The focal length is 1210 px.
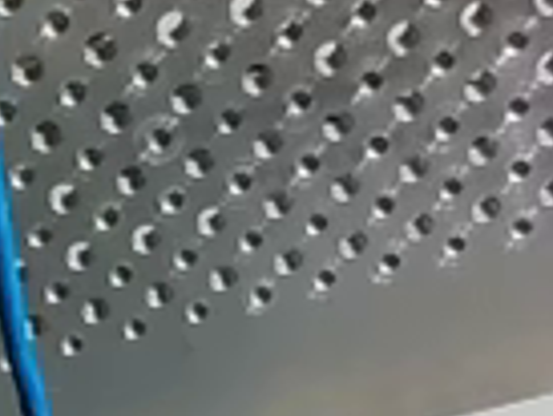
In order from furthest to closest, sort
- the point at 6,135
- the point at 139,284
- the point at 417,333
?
the point at 417,333 → the point at 139,284 → the point at 6,135

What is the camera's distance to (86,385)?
370 millimetres

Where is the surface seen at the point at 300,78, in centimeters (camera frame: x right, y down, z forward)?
(0.6, -3.4, 34.0)

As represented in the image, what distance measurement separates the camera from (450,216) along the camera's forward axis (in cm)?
37.2

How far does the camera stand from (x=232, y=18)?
0.327 metres

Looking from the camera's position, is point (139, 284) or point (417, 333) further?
point (417, 333)

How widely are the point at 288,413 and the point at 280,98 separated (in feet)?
0.358

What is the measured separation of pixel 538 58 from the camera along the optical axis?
354 millimetres

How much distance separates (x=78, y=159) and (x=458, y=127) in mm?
107

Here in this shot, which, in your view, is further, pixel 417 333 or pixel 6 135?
pixel 417 333

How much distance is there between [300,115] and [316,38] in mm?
22

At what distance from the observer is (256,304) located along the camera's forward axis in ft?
1.217

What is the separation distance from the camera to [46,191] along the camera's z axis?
13.24 inches

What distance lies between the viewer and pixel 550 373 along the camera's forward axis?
1.343 ft

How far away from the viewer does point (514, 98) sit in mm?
361

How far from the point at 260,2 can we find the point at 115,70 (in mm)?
41

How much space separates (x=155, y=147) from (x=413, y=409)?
0.131 meters

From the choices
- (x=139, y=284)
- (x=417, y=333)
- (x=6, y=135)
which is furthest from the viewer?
(x=417, y=333)

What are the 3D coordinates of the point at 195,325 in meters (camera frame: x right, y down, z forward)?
(-0.024, 0.035, 0.369)

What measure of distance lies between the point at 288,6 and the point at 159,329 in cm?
10.3

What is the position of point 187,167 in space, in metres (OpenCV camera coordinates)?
(-0.025, -0.012, 0.345)

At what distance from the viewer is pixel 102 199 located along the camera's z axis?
341 mm

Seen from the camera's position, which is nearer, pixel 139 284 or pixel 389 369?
pixel 139 284
